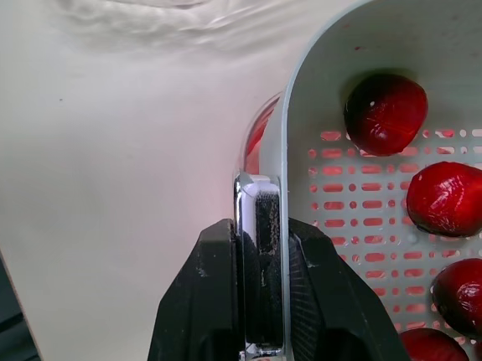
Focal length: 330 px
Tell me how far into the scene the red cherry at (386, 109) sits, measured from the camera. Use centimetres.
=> 12.7 cm
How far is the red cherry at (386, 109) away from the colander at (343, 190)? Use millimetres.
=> 38 mm
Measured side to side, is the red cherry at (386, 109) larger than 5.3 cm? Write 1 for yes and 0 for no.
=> 0
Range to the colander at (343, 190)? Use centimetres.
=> 14.5 cm
